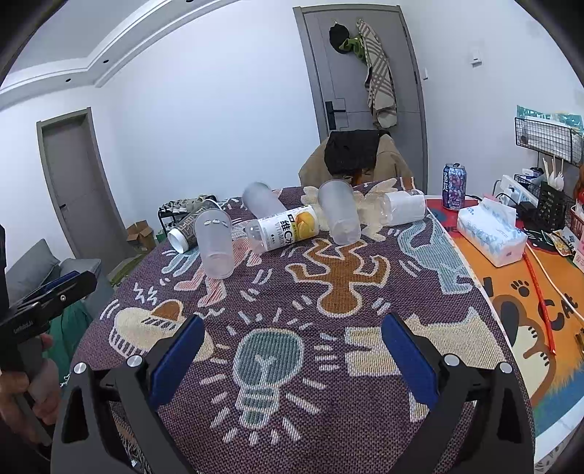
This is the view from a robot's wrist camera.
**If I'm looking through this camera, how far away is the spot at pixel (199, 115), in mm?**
1641mm

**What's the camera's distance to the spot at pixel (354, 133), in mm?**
980mm

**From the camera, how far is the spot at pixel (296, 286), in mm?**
326mm

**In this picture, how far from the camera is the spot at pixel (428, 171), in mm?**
1558mm

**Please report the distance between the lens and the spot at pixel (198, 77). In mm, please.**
1437mm

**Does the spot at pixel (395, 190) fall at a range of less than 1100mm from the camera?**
yes

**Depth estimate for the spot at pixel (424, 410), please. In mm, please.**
139mm

